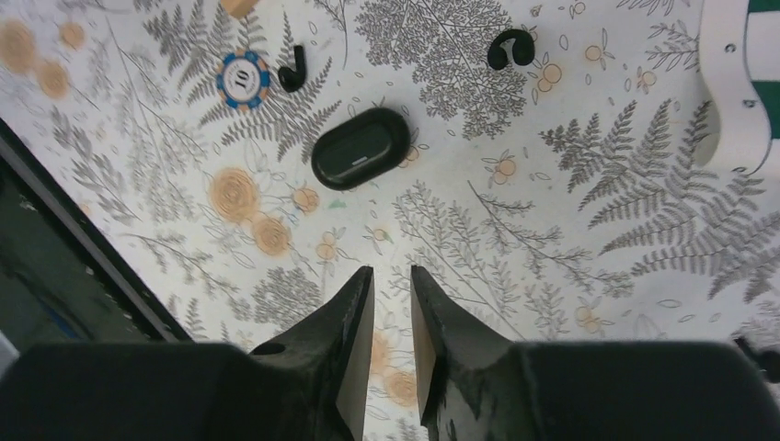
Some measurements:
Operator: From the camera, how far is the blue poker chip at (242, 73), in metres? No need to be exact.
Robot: ~0.27 metres
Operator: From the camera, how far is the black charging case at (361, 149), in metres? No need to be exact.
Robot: ~0.24 metres
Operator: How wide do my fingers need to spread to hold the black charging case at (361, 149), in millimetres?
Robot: ~38 millimetres
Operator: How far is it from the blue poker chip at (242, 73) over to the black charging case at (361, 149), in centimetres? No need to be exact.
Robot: ~11 centimetres
